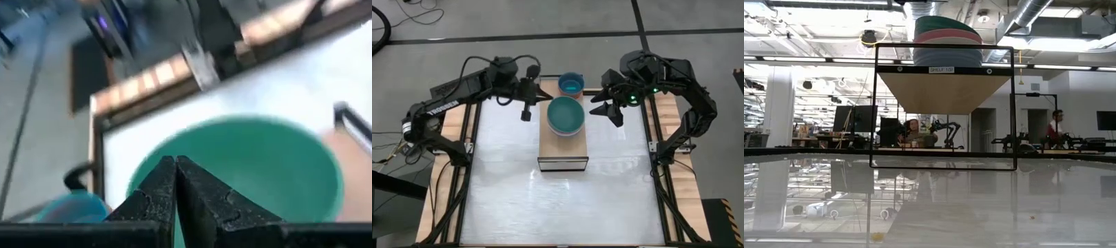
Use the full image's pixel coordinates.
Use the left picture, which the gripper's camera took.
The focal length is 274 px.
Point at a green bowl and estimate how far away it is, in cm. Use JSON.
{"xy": [246, 169], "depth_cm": 26.2}
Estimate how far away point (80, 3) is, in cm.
172.9
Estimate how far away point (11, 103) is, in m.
2.999
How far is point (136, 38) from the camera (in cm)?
258.9
